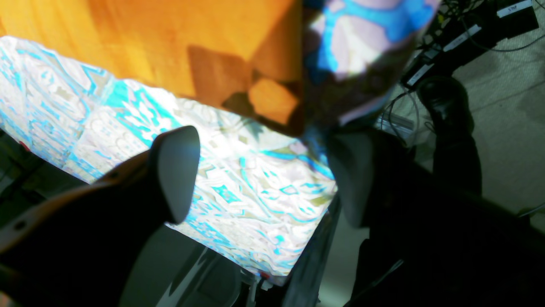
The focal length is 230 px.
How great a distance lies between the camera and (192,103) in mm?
149

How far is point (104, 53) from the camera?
14.7cm

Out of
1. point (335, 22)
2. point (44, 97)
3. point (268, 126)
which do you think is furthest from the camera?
point (44, 97)

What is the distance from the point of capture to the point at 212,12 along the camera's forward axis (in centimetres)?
9.3

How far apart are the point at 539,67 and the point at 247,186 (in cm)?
98.2

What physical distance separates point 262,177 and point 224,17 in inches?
4.32

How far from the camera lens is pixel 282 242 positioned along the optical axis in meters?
0.26

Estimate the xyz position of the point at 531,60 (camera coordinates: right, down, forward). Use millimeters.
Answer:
(758, -283, 670)

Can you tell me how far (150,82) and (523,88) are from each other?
1058mm

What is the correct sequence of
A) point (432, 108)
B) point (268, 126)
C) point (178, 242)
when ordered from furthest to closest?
point (178, 242) > point (432, 108) > point (268, 126)

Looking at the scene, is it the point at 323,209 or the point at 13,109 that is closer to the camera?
the point at 323,209

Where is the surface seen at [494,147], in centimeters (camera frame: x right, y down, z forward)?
(85.3, -3.4, 89.1)

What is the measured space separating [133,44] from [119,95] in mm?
72

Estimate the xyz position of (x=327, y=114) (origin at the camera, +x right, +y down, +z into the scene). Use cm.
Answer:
(2.4, -1.9, 10.8)

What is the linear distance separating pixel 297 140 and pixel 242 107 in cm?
3.5

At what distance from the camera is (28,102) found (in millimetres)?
306

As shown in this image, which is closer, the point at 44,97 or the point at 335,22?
the point at 335,22

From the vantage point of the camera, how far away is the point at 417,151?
38.49 inches

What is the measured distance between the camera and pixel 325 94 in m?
0.10

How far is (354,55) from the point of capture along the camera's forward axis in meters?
0.08

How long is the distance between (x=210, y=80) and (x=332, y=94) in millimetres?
65

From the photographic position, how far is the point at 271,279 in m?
0.45

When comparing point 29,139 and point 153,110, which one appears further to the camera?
point 29,139
